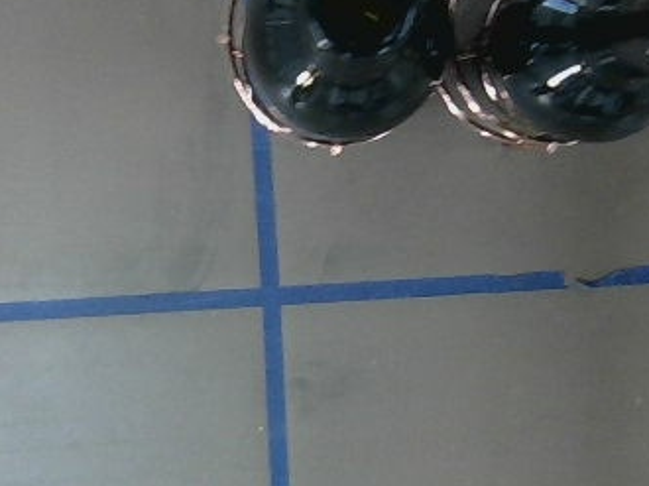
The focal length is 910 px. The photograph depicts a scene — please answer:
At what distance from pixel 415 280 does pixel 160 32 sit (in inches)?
7.17

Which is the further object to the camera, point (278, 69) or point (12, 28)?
point (12, 28)

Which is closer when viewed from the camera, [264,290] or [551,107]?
[551,107]

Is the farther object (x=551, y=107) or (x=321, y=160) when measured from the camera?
(x=321, y=160)

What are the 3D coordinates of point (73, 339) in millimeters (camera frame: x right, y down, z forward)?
(-130, 50, 478)

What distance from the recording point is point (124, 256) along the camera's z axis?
47.4 cm

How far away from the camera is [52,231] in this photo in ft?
1.551

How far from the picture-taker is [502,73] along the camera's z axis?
0.317 m

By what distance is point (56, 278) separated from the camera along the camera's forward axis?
475 millimetres

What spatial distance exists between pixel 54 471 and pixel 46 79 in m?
0.204

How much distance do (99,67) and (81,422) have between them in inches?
7.25

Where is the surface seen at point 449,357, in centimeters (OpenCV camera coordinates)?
(6.6, 6.0, 47.6)

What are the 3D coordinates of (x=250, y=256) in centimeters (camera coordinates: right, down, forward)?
(-3.8, 0.7, 47.3)

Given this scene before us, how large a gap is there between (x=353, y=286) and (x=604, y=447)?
0.523 feet

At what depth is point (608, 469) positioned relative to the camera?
0.481m

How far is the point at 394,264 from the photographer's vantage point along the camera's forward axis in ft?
1.548

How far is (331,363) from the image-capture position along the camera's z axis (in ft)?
1.566

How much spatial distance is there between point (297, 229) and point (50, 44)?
156 millimetres

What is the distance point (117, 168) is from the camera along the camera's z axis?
0.469m

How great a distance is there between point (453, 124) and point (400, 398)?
146 millimetres

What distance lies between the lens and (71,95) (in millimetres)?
466
